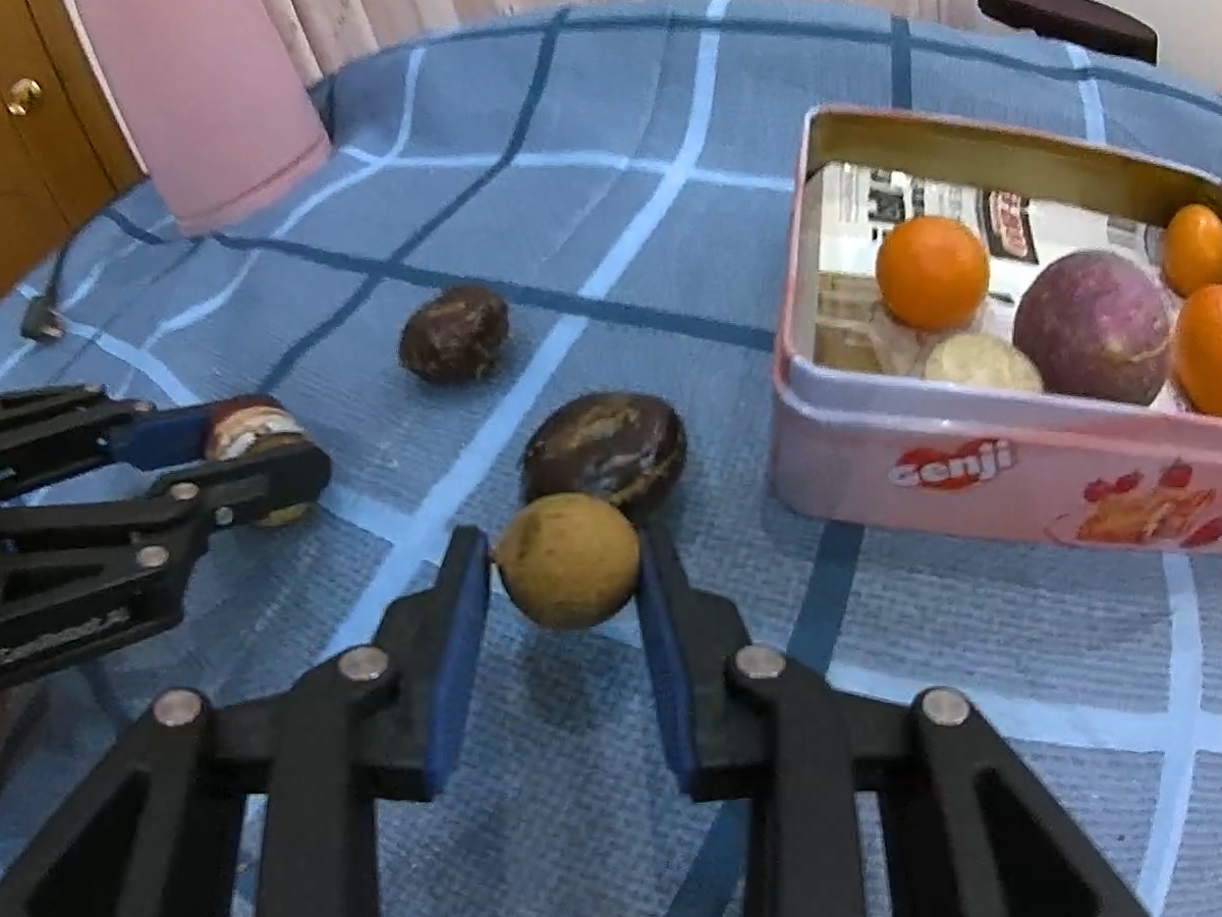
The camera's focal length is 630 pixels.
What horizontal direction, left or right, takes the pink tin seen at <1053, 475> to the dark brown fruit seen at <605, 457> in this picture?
Left.
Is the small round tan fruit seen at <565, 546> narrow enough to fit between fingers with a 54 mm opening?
Yes.
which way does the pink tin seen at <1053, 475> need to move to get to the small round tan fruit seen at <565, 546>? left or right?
Left.
